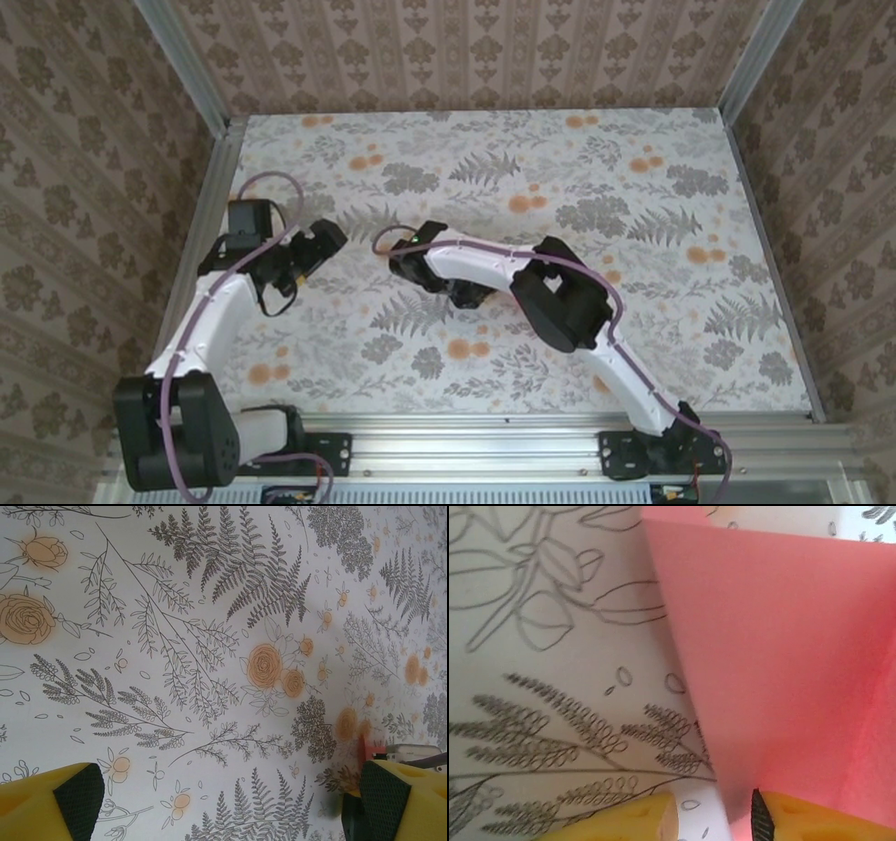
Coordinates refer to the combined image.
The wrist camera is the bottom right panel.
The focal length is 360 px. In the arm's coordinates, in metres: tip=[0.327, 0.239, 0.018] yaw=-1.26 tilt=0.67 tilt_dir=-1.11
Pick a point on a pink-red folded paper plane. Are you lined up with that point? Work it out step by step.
Pink-red folded paper plane: pixel (809, 664)
Where the gripper would land, going straight down: (698, 794)
Offset right in the image ≈ 0.034 m
Offset up in the image ≈ 0.033 m
Image right, in the arm's axes = (cos(yaw), sin(yaw)) = (cos(-1.26), sin(-1.26)) = (0.306, -0.952)
Image up, in the arm's axes = (-sin(yaw), cos(yaw)) = (0.952, 0.306)
Move = offset right × image right + offset up × image up = 0.034 × (0.306, -0.952) + 0.033 × (0.952, 0.306) = (0.042, -0.022) m
New position = tip + move = (0.327, 0.239) + (0.042, -0.022) = (0.369, 0.217) m
Length of the move = √(0.042² + (-0.022)²) = 0.047 m
Lined up (within 0.02 m)? 0.047 ≥ 0.02, so no
